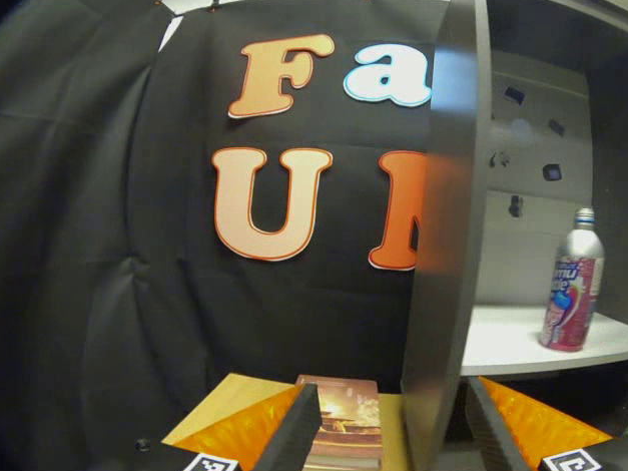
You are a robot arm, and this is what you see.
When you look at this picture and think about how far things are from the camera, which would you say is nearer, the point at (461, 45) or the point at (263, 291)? The point at (461, 45).
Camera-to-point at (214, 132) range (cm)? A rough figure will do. 78 centimeters.
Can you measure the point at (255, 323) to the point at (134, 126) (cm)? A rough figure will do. 70 centimeters.
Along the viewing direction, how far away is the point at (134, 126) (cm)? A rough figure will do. 77 centimeters.
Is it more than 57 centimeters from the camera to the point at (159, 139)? Yes.
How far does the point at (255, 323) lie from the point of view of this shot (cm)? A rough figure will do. 78 centimeters.
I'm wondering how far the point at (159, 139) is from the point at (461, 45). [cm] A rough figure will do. 77 centimeters.
